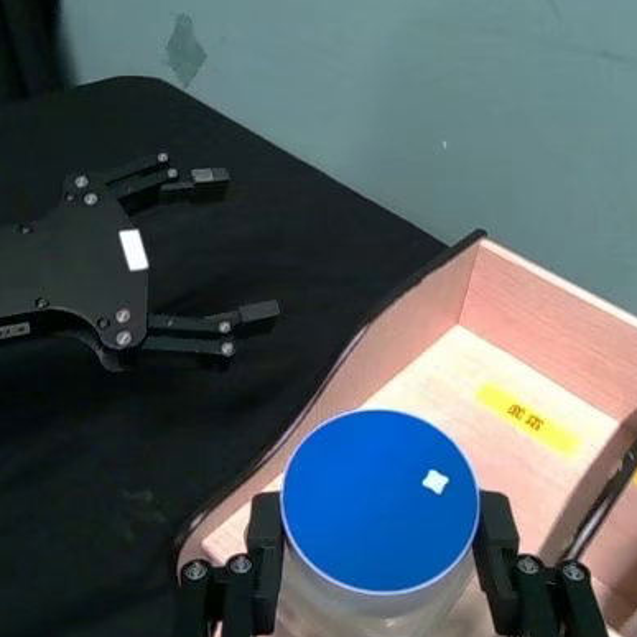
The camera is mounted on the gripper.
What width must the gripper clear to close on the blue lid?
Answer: Around 0.05m, I'd say.
